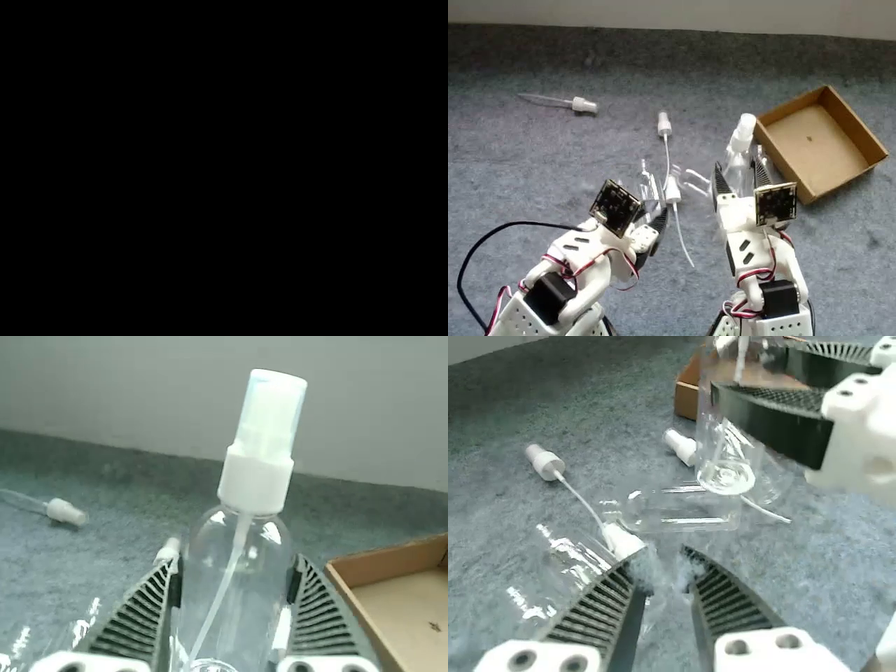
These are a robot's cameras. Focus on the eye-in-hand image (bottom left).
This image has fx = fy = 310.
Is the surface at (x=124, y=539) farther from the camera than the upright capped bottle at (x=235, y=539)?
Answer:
yes
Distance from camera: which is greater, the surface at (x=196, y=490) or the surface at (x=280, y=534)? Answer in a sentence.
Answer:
When the surface at (x=196, y=490) and the surface at (x=280, y=534) are compared by camera distance, the farther is the surface at (x=196, y=490).
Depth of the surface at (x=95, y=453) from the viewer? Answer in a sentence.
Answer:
The surface at (x=95, y=453) is at a depth of 50.5 centimetres.
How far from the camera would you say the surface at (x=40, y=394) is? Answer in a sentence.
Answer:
The distance between the lens and the surface at (x=40, y=394) is 51.1 centimetres.
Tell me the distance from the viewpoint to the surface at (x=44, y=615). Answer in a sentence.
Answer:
Along the camera's viewing axis, the surface at (x=44, y=615) is 26.5 centimetres out.
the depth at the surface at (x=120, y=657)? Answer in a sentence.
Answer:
From the lens, the surface at (x=120, y=657) is about 7.6 centimetres away.
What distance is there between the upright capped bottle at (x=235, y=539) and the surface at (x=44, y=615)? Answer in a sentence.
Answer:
Measured in 3D, the distance from the upright capped bottle at (x=235, y=539) to the surface at (x=44, y=615) is 23.7 centimetres.
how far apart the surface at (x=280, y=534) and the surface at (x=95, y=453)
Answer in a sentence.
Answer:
In the real scene, the surface at (x=280, y=534) and the surface at (x=95, y=453) are separated by 46.6 centimetres, point to point.
